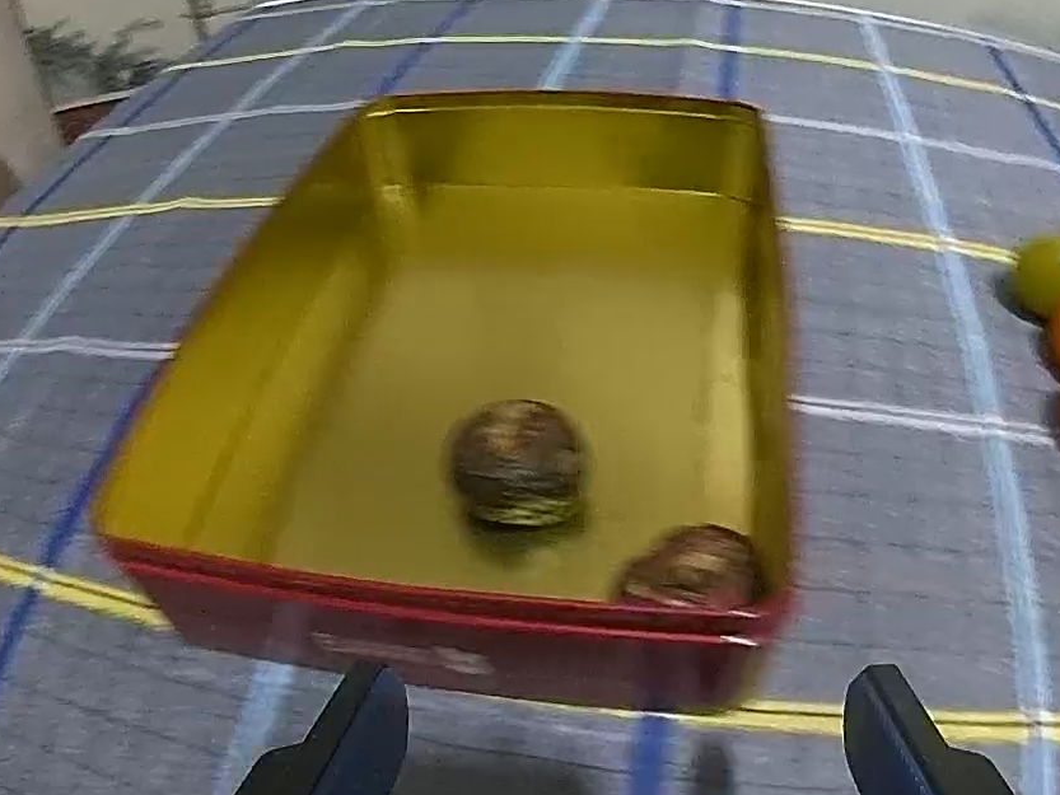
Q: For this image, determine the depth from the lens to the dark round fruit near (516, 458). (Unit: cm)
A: 20.9 centimetres
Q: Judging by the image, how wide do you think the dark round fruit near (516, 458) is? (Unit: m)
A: 0.037 metres
